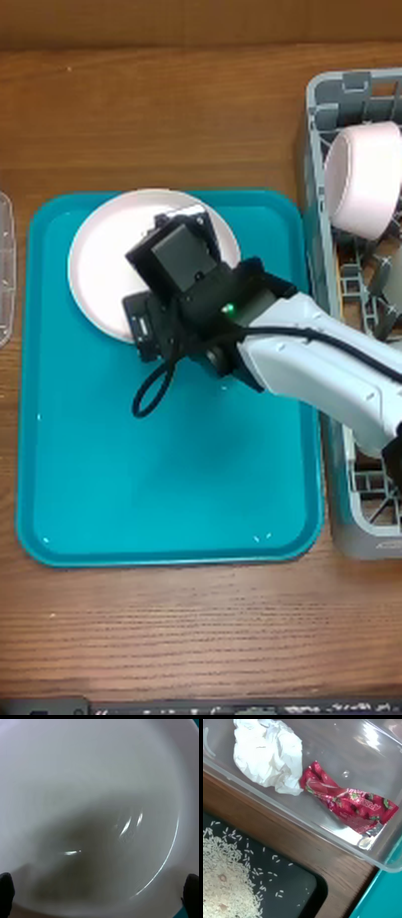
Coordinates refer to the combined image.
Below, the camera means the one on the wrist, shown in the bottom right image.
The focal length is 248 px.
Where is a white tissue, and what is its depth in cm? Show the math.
Position in the image: (262, 751)
Opposite edges: (233, 754), (302, 753)
Apparent size = √((302 − 233)² + (754 − 753)²) = 69 px
Actual size ≈ 8.5 cm
Distance = focal length × actual size ÷ apparent size = 248 × 8.5 ÷ 69 = 30.6 cm
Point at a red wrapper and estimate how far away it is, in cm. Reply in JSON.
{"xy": [352, 799], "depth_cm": 31.6}
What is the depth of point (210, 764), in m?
0.305
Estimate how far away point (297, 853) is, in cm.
36.0
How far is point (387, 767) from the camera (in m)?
0.354
